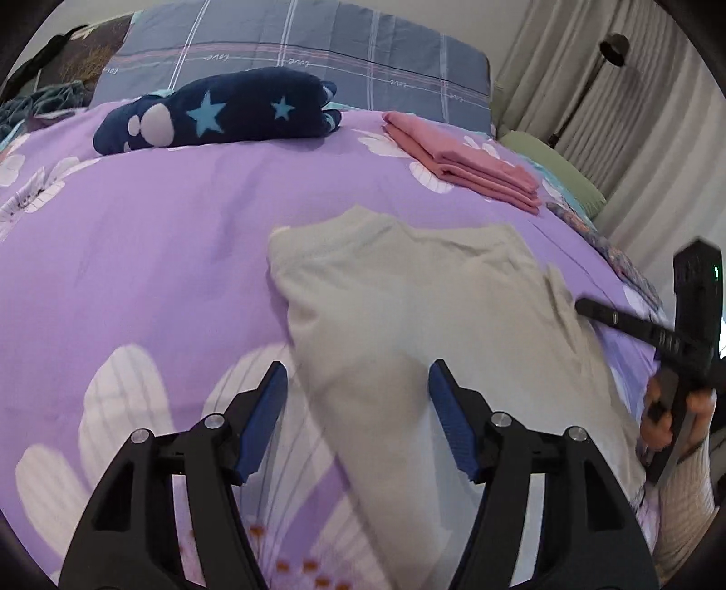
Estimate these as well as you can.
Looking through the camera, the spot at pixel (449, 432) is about 88 millimetres away.
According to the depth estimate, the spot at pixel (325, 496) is 88 millimetres from the camera.
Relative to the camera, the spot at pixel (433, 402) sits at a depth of 109 millimetres.
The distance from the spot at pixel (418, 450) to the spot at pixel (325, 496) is 41 millimetres.
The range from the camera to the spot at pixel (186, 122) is 232 millimetres.
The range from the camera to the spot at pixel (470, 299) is 173 millimetres.
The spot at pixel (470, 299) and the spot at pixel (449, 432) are 105 millimetres apart.
